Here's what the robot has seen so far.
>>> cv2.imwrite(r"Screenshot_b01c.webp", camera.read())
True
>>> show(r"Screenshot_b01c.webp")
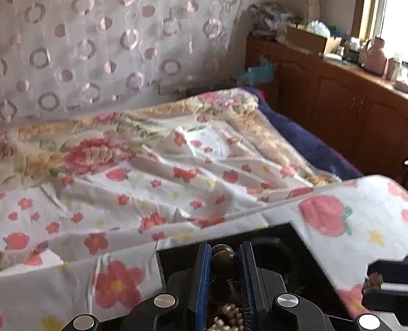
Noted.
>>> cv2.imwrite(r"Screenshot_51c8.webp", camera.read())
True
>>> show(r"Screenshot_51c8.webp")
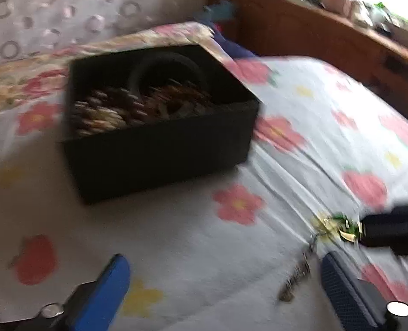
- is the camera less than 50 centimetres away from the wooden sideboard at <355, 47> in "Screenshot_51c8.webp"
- no
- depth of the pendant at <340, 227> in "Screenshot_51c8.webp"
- About 17.2 centimetres.
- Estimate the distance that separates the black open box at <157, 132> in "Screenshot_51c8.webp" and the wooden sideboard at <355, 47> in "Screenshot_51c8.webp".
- They're about 139.7 centimetres apart.
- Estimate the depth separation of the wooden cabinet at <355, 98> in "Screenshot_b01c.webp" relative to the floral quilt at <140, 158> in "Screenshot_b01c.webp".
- Looks like 40.8 centimetres.
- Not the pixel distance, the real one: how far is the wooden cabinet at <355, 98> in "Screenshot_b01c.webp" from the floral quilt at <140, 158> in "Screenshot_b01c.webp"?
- The distance is about 120.5 centimetres.
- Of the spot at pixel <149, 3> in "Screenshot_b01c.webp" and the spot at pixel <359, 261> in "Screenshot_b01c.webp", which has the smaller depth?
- The spot at pixel <359, 261> in "Screenshot_b01c.webp" is closest.
